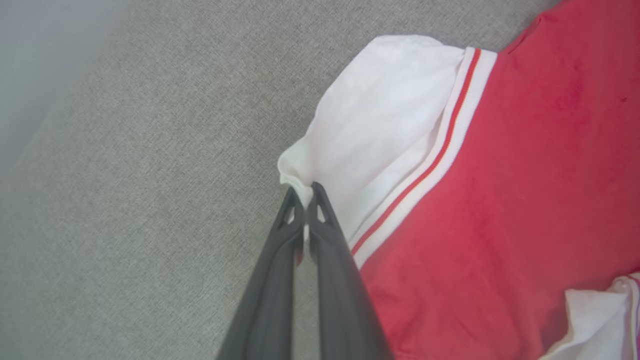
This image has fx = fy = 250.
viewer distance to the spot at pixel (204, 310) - 6 inches.
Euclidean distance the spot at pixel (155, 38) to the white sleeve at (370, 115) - 6 inches.
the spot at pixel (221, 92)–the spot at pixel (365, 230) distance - 5 inches.
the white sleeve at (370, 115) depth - 6 inches.
